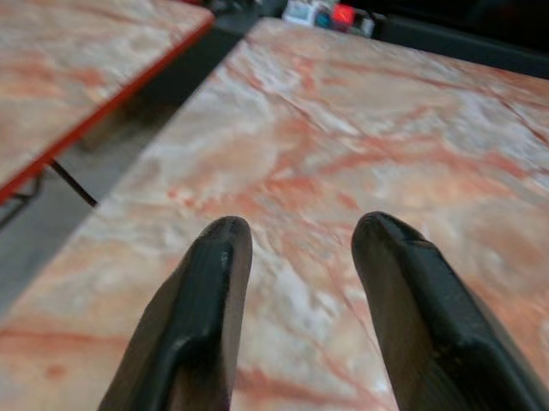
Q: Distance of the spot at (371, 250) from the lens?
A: 9.0 cm
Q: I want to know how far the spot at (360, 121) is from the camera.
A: 48.5 cm
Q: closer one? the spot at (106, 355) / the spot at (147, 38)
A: the spot at (106, 355)
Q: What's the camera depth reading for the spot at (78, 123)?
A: 41.1 cm
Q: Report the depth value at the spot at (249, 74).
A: 54.0 cm
